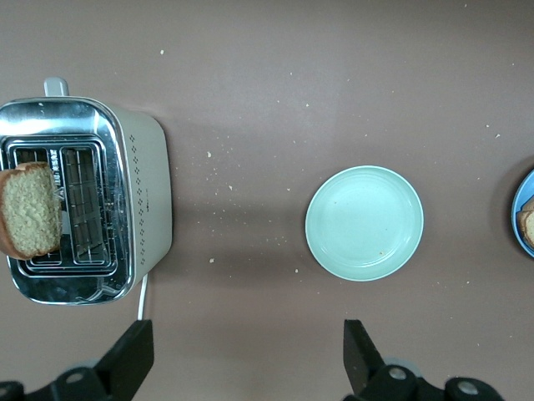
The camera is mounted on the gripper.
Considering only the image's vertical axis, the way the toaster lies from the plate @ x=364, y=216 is up.
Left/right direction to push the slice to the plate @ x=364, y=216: right.
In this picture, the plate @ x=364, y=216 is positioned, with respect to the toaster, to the right.
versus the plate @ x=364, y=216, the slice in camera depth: closer
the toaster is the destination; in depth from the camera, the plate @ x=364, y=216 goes closer
